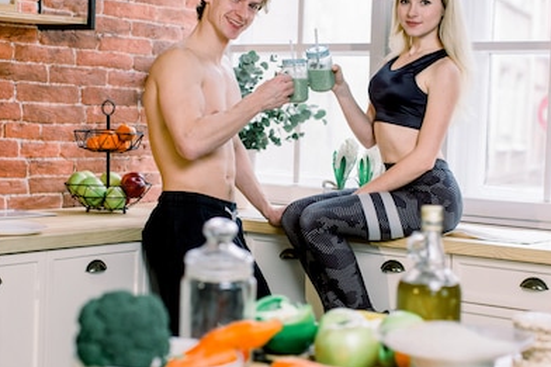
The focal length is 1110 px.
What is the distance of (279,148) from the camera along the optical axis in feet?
15.9

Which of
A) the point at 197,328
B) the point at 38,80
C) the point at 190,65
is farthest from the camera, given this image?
the point at 38,80

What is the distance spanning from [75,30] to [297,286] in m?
1.30

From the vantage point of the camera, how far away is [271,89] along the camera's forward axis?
11.1 feet

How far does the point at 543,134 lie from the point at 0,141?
2.01m

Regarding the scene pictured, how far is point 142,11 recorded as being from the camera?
461 cm

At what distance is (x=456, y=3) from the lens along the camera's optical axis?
12.4 ft

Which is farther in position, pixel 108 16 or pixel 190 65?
pixel 108 16

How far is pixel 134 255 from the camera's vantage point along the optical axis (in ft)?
12.8

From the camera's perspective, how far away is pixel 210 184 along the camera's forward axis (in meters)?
3.62

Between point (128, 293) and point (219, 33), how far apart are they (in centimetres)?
224

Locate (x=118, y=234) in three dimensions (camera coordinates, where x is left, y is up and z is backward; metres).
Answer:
(0.53, -0.17, -3.80)

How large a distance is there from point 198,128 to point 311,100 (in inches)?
53.0

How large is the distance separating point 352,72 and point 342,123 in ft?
0.71

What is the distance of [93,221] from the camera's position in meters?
3.89

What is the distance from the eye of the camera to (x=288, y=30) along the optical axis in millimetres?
4794

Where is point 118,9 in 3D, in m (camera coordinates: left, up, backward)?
(0.64, 0.71, -4.51)

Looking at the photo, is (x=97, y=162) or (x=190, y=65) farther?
(x=97, y=162)

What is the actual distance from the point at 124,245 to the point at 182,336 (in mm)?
2065

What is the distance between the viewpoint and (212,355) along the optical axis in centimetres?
162

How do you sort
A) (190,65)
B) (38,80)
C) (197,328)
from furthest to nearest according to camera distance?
1. (38,80)
2. (190,65)
3. (197,328)

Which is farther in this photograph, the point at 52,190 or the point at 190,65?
the point at 52,190

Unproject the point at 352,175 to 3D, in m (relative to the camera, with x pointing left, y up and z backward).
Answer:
(-0.31, 0.03, -4.48)
